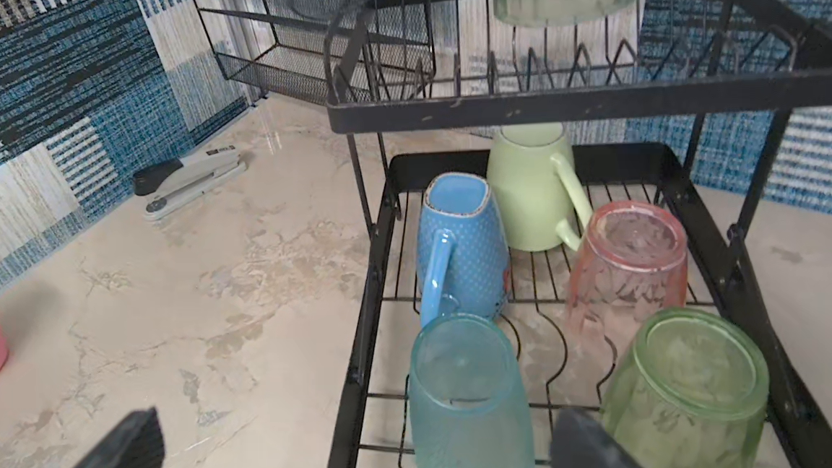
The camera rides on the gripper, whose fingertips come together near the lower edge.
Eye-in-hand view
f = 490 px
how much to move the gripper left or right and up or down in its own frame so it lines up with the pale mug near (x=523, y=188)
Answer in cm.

right: 15.1 centimeters and down: 12.7 centimeters

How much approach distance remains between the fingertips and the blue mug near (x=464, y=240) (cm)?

~25.5 centimeters

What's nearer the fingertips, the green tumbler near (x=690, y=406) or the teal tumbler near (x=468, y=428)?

the teal tumbler

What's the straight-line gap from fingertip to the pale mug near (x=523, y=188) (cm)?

~38.4 centimeters

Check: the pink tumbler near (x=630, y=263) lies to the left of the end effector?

no

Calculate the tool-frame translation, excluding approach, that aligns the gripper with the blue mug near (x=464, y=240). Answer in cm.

right: 8.3 centimeters and down: 13.0 centimeters

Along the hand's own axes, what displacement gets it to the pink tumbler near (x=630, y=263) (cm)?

right: 18.9 centimeters, down: 12.0 centimeters and forward: 21.4 centimeters

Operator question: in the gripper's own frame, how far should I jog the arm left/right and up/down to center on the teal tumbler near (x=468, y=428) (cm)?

right: 6.0 centimeters and down: 14.6 centimeters

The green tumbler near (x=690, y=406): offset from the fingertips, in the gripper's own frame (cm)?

right: 18.0 centimeters, down: 13.9 centimeters and forward: 12.1 centimeters

